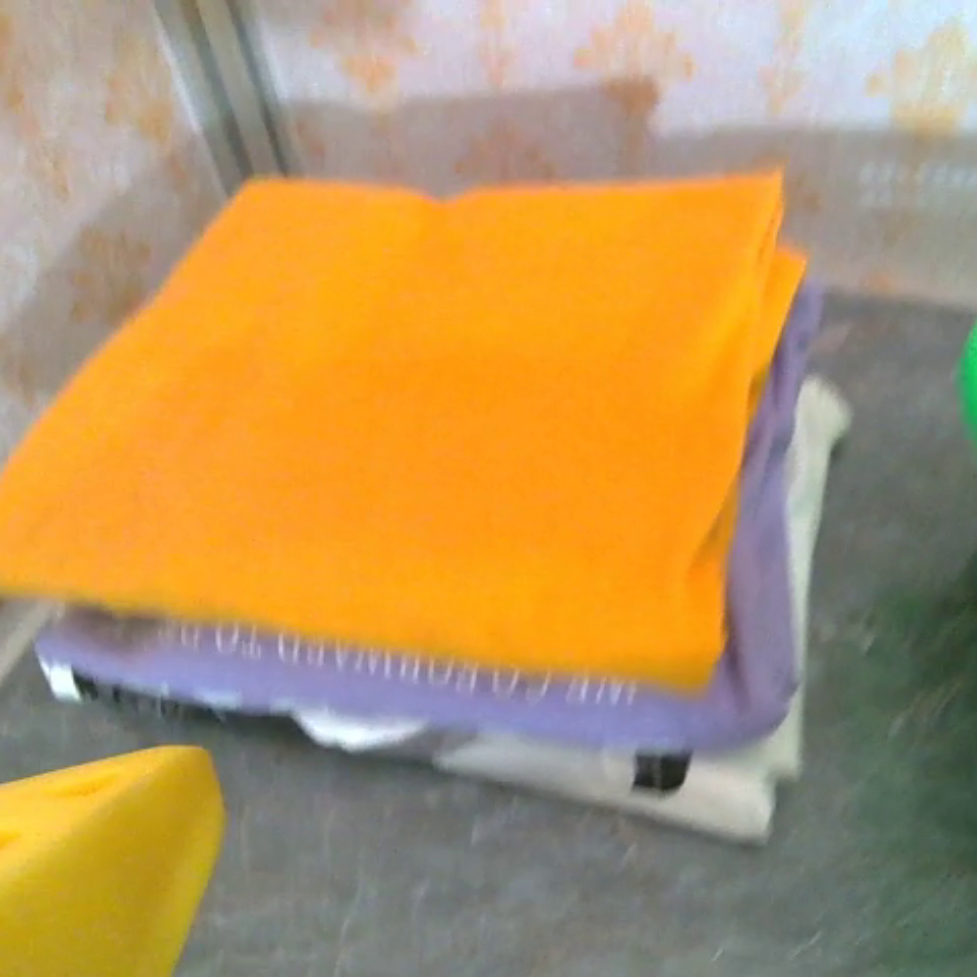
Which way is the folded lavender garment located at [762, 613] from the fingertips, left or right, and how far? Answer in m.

From here, 0.048 metres to the right.

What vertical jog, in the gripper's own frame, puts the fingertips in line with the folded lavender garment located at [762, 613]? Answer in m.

Move the gripper 0.061 metres down.

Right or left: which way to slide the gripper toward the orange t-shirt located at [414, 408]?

My answer: left.

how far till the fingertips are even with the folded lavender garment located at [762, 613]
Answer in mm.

Still 125 millimetres.

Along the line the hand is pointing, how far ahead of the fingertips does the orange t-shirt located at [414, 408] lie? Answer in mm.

Looks like 158 millimetres.

